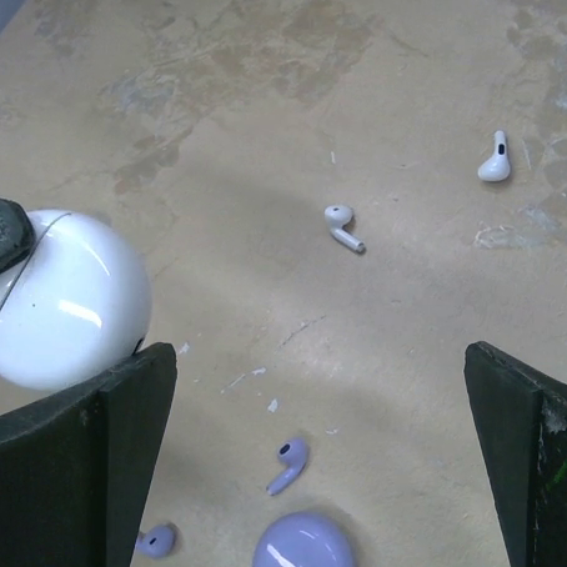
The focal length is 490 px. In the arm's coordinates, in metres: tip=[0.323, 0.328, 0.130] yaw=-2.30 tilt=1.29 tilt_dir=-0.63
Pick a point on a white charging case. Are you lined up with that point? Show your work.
White charging case: at (59, 299)
Spot straight below the gripper: (396, 411)
Offset right in the image ~ -0.051 m
Offset up in the image ~ 0.006 m
Image right, in the arm's axes = (cos(yaw), sin(yaw)) = (cos(-2.30), sin(-2.30)) = (-0.666, -0.746)
Image up, in the arm's axes = (-sin(yaw), cos(yaw)) = (0.746, -0.666)
Move = offset right * image right + offset up * image up = -0.051 * (-0.666, -0.746) + 0.006 * (0.746, -0.666) = (0.038, 0.034) m
Target = tip + move = (0.323, 0.328) + (0.038, 0.034) = (0.361, 0.362) m
Distance to move = sqrt(0.038**2 + 0.034**2) = 0.051 m
Lined up (within 0.02 m)? 0.051 >= 0.02, so no
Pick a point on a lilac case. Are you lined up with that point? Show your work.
Lilac case: at (305, 557)
Spot straight below the gripper: (396, 411)
Offset right in the image ~ -0.043 m
Offset up in the image ~ -0.067 m
Image right, in the arm's axes = (cos(yaw), sin(yaw)) = (cos(-2.30), sin(-2.30)) = (-0.666, -0.746)
Image up, in the arm's axes = (-sin(yaw), cos(yaw)) = (0.746, -0.666)
Move = offset right * image right + offset up * image up = -0.043 * (-0.666, -0.746) + (-0.067) * (0.746, -0.666) = (-0.021, 0.077) m
Target = tip + move = (0.323, 0.328) + (-0.021, 0.077) = (0.302, 0.405) m
Distance to move = sqrt((-0.021)**2 + 0.077**2) = 0.080 m
Lined up (within 0.02 m)? 0.080 >= 0.02, so no
